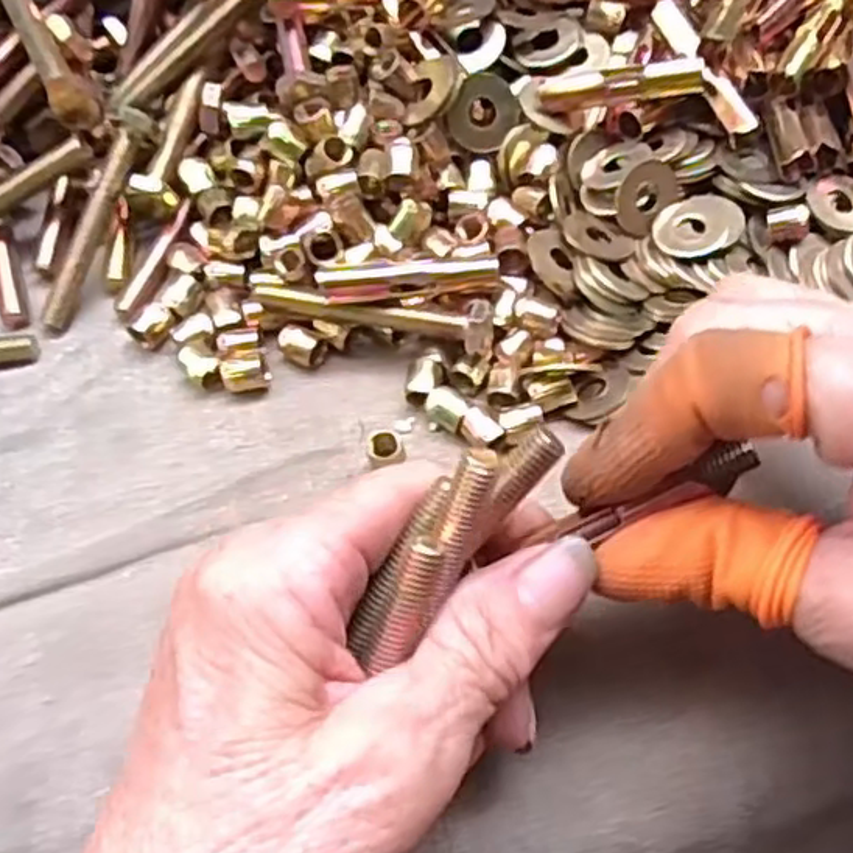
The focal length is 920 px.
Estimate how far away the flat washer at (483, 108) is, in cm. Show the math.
Edge pixels: (507, 82), (456, 144)
Actual size ~ 2.3 cm
Size in the image = sqrt((507 - 456)**2 + (144 - 82)**2) = 80 px
Depth = focal length * actual size / size in the image = 920 * 2.3 / 80 = 26.4 cm
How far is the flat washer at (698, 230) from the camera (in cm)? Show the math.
Edge pixels: (652, 242), (742, 210)
Actual size ~ 2.8 cm
Size in the image = sqrt((742 - 652)**2 + (242 - 210)**2) = 96 px
Depth = focal length * actual size / size in the image = 920 * 2.8 / 96 = 26.8 cm
